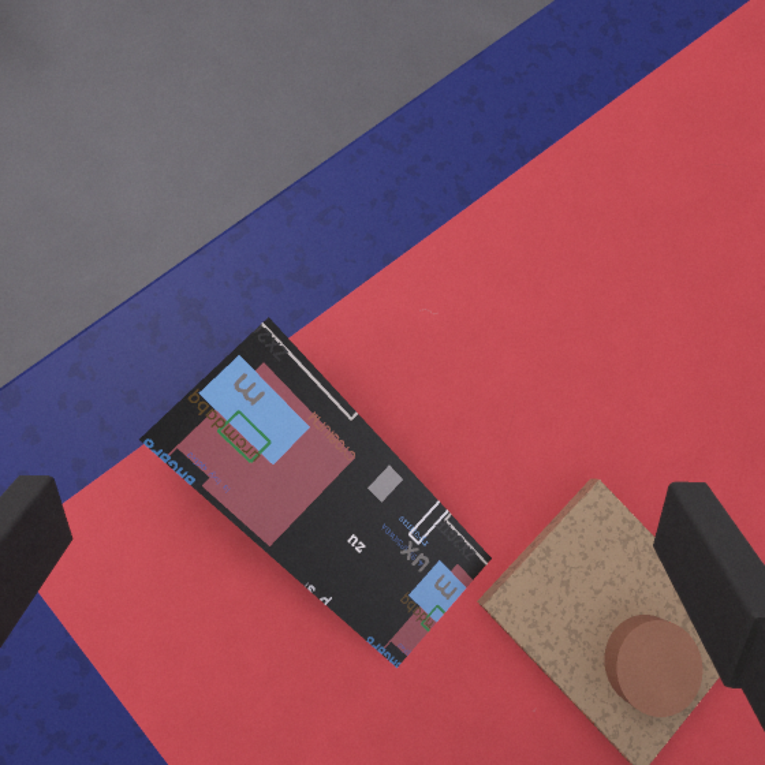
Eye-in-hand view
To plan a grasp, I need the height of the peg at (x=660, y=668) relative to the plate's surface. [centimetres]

1.1

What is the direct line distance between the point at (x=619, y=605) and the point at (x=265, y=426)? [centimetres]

18.1

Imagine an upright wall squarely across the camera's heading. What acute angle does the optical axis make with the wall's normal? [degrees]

79

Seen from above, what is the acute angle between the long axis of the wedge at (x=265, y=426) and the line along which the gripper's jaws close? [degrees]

43

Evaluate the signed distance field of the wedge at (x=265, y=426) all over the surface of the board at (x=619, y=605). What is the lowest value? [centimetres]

0.8

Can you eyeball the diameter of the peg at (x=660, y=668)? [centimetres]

4.0

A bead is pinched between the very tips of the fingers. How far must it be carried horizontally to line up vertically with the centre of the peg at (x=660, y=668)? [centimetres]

16.6

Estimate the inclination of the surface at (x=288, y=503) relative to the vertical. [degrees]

69

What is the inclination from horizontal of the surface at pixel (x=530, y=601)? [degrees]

0

